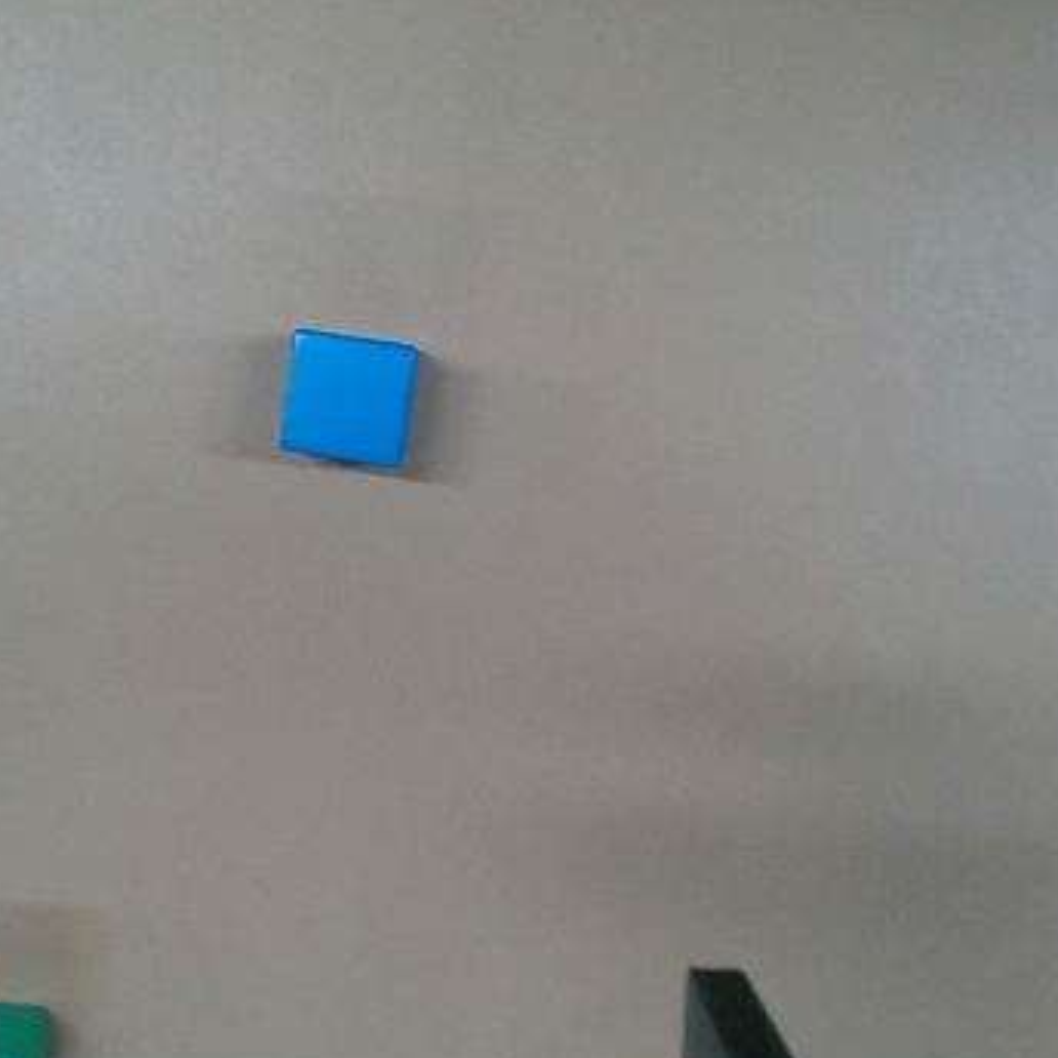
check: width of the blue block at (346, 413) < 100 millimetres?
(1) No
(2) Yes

(2) Yes

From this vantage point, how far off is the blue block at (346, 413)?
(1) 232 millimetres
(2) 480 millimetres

(2) 480 millimetres

